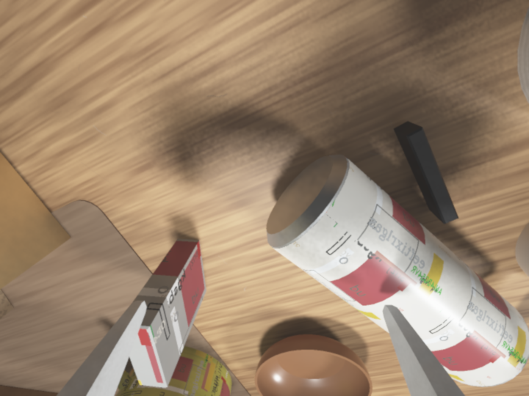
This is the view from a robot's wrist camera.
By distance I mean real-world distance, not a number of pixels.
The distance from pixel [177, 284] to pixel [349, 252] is 9.1 cm.
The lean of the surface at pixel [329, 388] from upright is 48°.
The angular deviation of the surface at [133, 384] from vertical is 2°.
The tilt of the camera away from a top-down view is 26°.
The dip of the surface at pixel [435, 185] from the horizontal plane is 0°.
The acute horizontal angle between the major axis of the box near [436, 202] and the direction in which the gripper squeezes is 56°.
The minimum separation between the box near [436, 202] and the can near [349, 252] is 0.8 cm.
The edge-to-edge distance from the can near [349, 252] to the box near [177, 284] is 5.3 cm.
